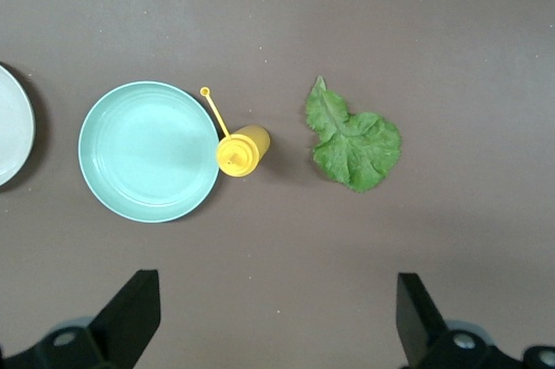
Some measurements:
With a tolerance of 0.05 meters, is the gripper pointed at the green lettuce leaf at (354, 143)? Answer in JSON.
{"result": false}
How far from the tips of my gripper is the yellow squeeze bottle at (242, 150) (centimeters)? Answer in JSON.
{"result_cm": 27.8}
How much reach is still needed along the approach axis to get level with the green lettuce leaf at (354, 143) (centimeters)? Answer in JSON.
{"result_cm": 40.9}
